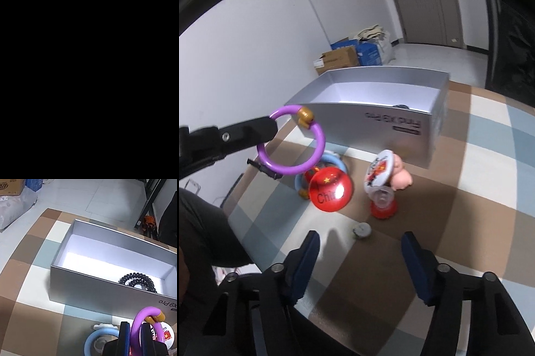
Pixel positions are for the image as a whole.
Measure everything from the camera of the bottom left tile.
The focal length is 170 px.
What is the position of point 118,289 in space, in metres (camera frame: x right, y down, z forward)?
(0.031, 0.023, 0.173)

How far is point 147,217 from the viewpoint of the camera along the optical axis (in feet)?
3.848

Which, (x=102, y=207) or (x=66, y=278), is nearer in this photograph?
(x=66, y=278)

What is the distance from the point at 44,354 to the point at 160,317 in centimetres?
12.7

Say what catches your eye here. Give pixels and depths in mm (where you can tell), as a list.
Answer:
- purple ring (136, 331)
- pale blue ring (90, 341)
- checked worktop (5, 291): 202 mm
- black coiled band (138, 280)
- silver box (107, 289): 176 mm

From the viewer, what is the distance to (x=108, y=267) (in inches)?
10.60

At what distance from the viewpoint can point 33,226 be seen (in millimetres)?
297

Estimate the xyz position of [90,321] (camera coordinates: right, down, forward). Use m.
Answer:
(0.001, 0.065, 0.202)

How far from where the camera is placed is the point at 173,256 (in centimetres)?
24.1

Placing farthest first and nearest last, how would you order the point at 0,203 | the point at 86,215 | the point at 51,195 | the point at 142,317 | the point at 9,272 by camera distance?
the point at 51,195, the point at 86,215, the point at 0,203, the point at 9,272, the point at 142,317

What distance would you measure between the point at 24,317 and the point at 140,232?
1088 millimetres

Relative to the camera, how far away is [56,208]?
3.736ft

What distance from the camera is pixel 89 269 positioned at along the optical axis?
0.846ft

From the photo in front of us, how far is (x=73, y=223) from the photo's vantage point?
0.225 metres

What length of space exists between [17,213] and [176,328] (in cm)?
101.5

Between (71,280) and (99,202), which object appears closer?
(71,280)

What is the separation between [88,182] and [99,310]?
1690 mm

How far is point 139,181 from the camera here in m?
2.141
